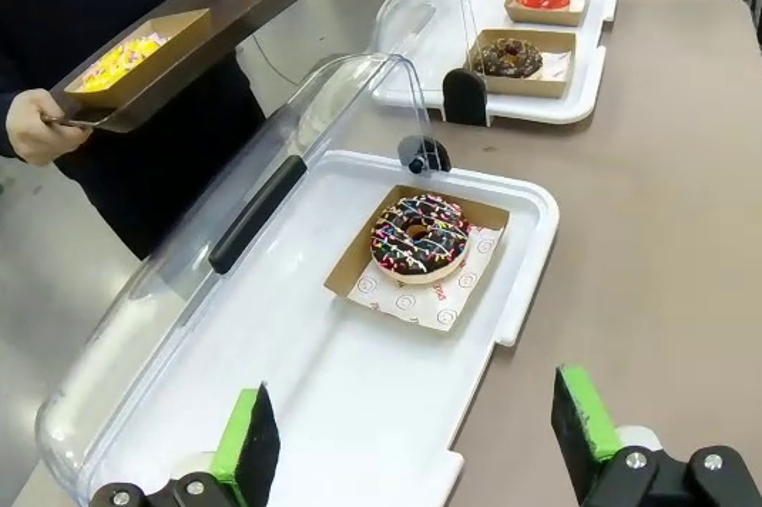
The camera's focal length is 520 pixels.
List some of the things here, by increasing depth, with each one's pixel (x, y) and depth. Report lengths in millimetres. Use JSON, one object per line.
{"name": "white printed paper", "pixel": [437, 305], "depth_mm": 448}
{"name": "clear plastic lid", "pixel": [372, 104], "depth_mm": 466}
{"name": "dark chocolate donut", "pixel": [416, 238], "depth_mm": 477}
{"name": "brown cardboard tray", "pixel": [356, 257], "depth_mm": 487}
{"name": "dark chocolate donut", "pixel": [504, 57], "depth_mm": 664}
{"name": "white printed paper", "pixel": [554, 67], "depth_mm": 670}
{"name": "brown cardboard tray", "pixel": [544, 40], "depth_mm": 693}

